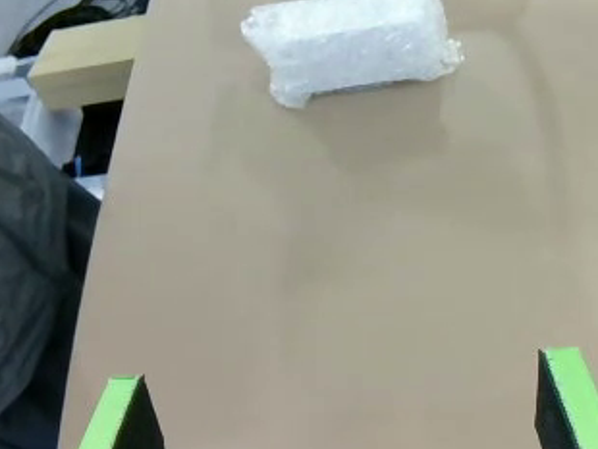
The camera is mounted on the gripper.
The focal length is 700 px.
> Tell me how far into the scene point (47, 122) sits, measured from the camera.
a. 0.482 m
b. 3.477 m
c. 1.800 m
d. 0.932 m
c.
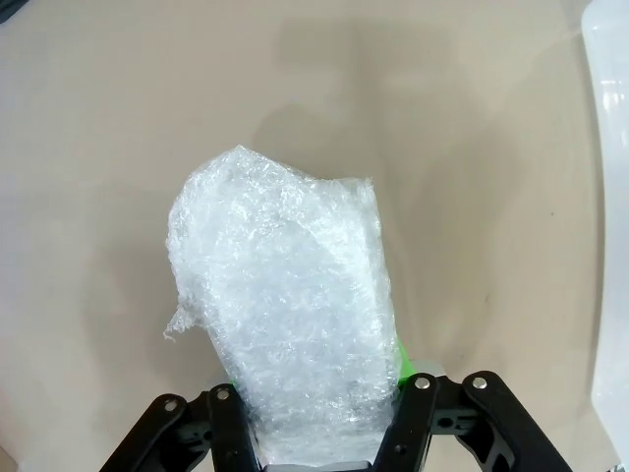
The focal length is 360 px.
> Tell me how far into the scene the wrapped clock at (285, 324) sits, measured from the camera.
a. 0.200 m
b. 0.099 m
b.
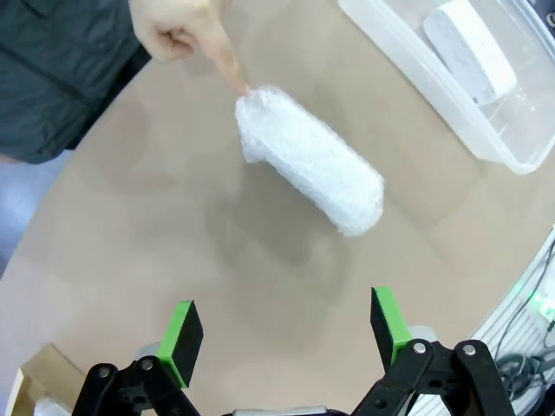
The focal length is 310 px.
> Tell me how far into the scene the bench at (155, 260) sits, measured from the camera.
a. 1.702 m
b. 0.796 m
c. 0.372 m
c.
